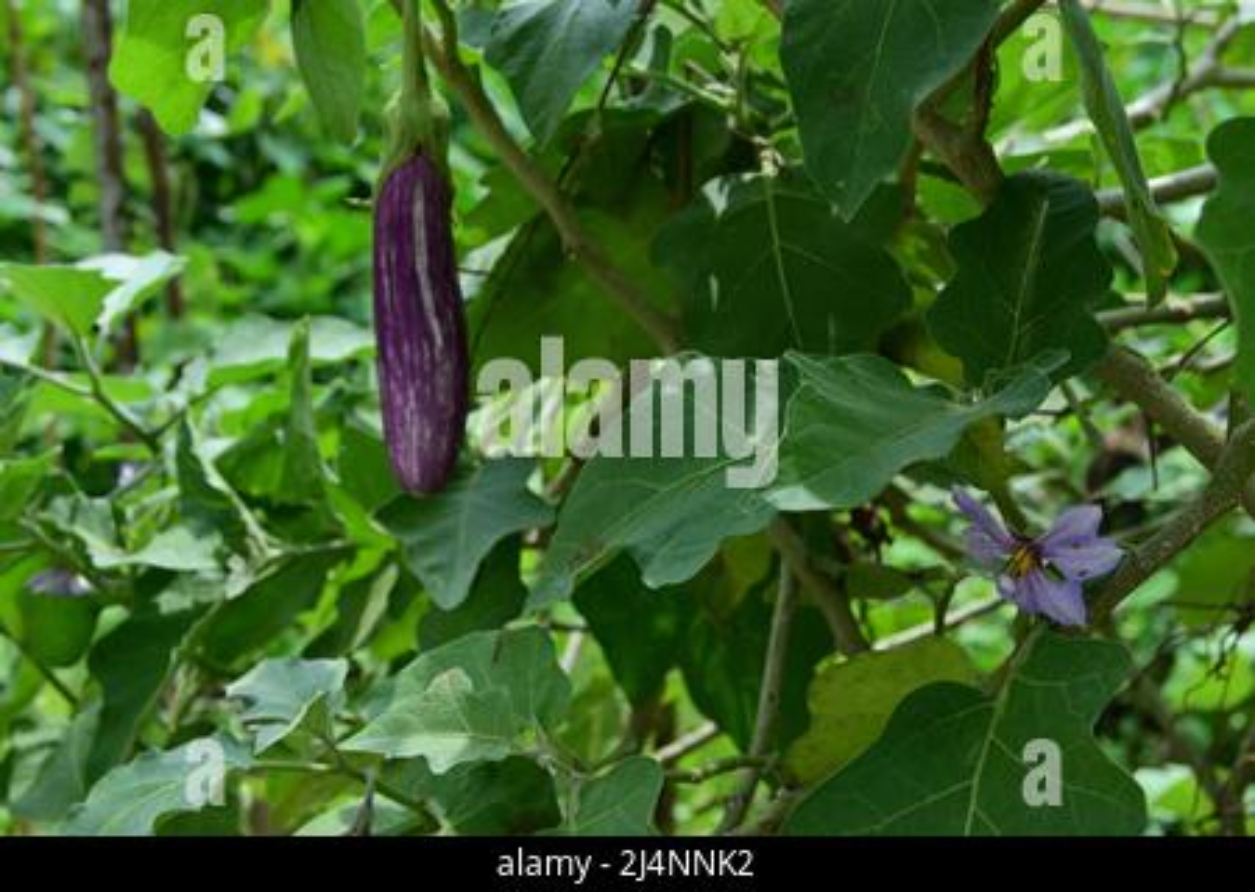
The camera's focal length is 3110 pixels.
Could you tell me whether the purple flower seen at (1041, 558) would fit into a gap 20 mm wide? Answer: Nope
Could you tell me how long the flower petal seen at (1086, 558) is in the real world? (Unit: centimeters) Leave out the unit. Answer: 2.9
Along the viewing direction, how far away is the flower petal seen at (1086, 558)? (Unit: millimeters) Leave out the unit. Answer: 1225
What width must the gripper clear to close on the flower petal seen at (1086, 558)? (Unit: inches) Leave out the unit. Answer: 0.6
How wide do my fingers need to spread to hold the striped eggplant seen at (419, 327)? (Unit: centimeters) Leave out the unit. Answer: 3.9
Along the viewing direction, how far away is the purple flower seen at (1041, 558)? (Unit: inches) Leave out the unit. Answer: 48.6
